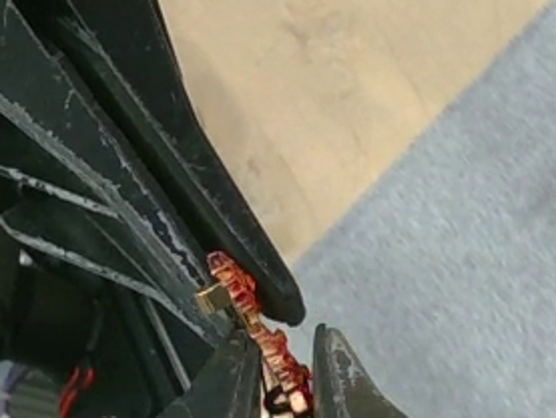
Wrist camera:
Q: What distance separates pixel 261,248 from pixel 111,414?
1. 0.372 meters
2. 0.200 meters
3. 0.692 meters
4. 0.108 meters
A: 1
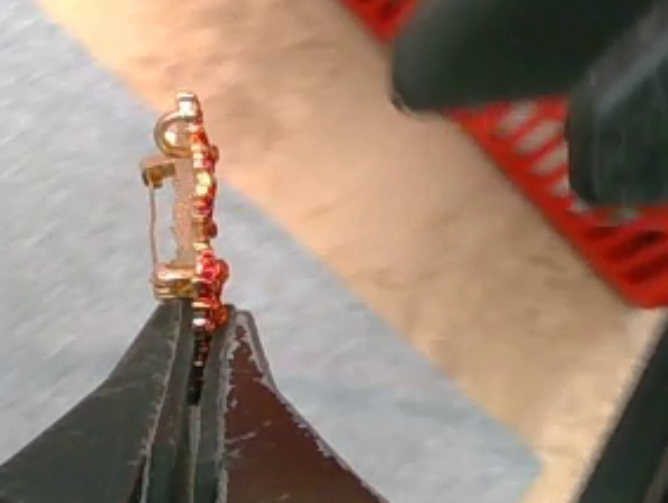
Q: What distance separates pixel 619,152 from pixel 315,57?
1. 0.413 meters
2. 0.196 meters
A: 1
